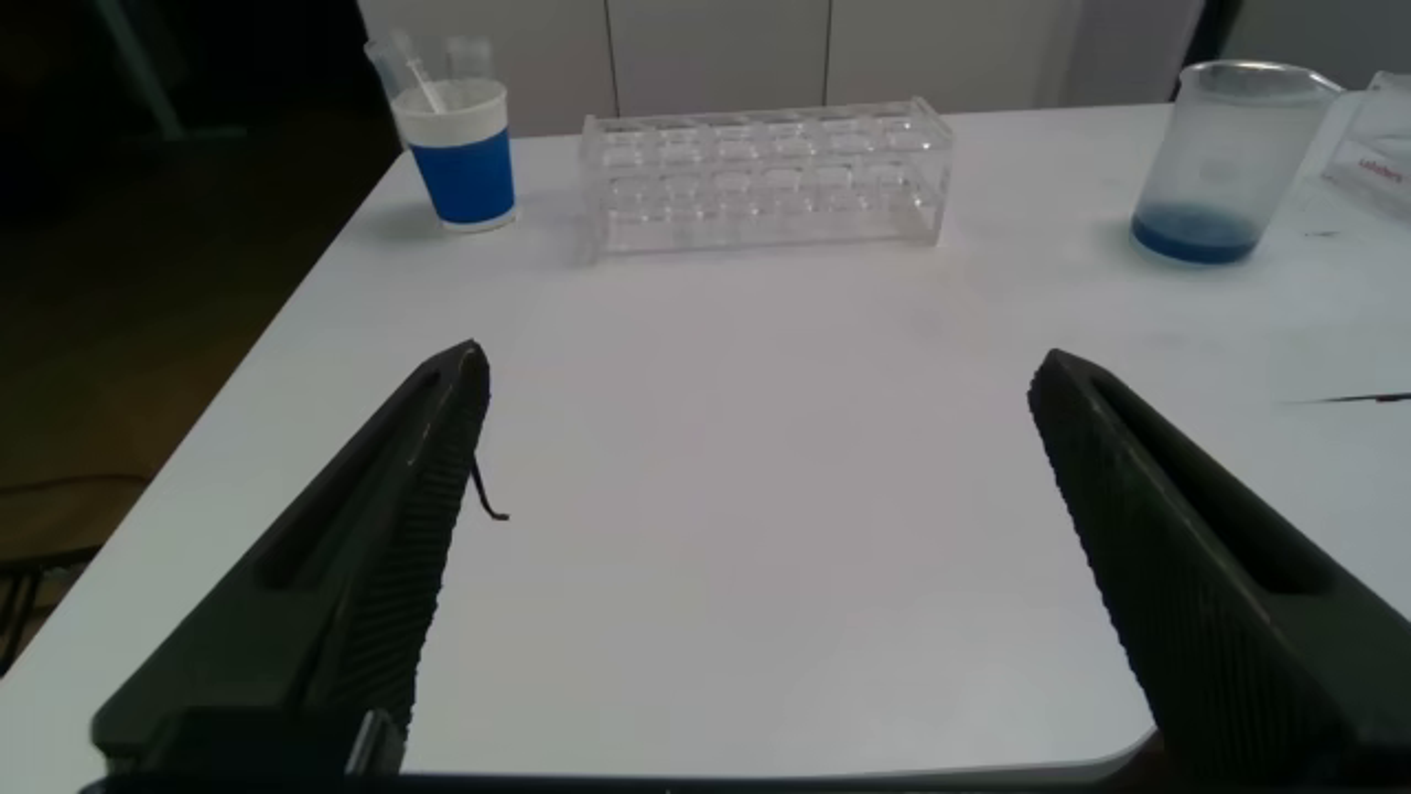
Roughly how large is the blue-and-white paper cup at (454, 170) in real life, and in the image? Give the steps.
Physical size ≈ 10.5 cm
Opposite edges: (447, 79), (459, 231)
Size in the image = √((459 - 447)² + (231 - 79)²) = 152 px
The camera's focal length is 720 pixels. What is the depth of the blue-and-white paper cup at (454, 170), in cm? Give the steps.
Depth = focal length × physical size / size in the image = 720 × 10.5 / 152 = 49.7 cm
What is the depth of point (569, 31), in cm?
125.0
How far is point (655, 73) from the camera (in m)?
1.320
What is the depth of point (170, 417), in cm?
155.4
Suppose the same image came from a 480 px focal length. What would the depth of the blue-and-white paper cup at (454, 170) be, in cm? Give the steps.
Depth = focal length × physical size / size in the image = 480 × 10.5 / 152 = 33.2 cm
